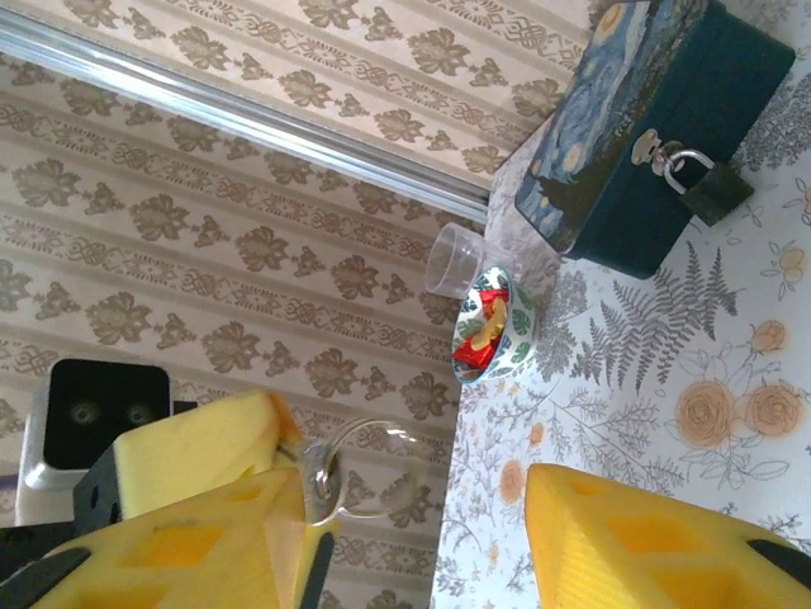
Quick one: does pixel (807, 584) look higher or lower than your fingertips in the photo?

lower

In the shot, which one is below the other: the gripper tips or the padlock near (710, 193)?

the gripper tips

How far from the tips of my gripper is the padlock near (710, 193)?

about 30.3 cm

